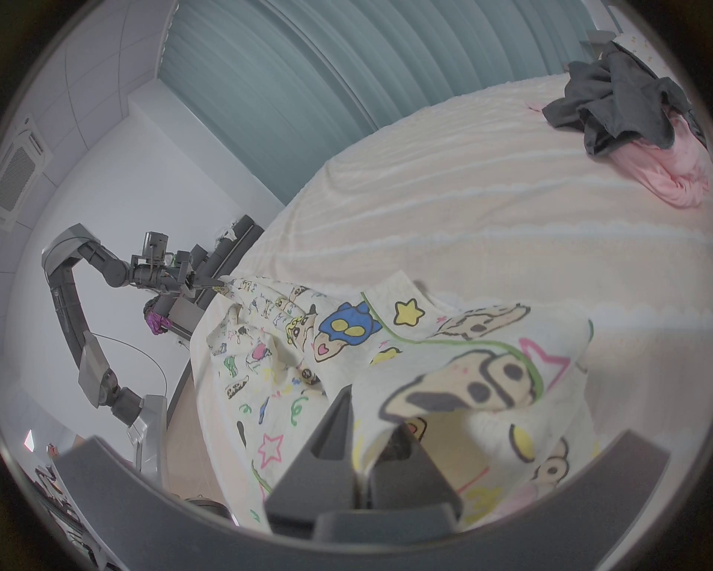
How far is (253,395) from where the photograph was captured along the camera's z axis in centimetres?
17.1

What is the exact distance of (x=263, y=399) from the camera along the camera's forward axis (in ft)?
0.513

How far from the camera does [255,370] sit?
7.85 inches

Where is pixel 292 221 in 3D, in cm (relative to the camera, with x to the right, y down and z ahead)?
(-21.7, -21.8, 62.0)

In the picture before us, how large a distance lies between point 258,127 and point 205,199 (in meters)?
1.004

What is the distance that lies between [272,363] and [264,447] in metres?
0.081

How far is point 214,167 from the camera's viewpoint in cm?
168.8

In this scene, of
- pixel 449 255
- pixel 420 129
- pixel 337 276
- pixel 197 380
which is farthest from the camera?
pixel 420 129

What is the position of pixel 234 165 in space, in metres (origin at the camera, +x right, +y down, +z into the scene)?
(-1.463, -1.442, 1.847)

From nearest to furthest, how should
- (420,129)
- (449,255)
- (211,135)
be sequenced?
1. (449,255)
2. (420,129)
3. (211,135)

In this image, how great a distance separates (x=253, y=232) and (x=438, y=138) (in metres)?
2.300

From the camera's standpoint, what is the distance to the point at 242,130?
1.481m

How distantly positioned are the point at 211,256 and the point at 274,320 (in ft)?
7.294

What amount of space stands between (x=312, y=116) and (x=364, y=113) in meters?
0.455

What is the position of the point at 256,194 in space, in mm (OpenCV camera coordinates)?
(-1247, -1134, 2094)

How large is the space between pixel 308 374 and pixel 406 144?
0.593 m

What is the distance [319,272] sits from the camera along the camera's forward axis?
0.289 meters

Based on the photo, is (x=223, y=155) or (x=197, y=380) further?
(x=223, y=155)

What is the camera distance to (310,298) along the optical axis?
0.696 ft

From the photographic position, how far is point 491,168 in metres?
0.196

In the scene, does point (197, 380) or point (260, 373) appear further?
point (197, 380)

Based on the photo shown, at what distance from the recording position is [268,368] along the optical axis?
0.169m

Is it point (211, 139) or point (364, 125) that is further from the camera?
point (211, 139)
